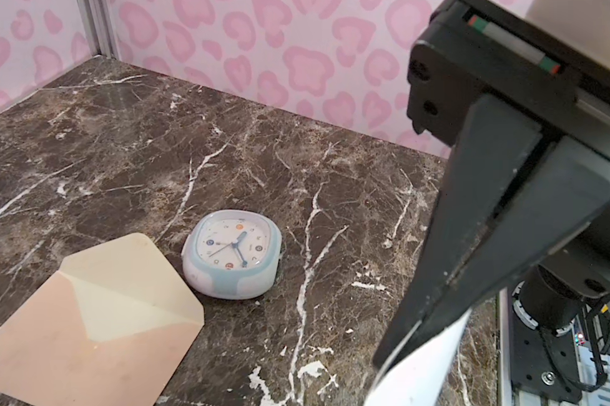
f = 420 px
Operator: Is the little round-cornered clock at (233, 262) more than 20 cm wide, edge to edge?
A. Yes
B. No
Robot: B
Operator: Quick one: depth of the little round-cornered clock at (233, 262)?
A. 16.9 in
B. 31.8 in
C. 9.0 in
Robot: A
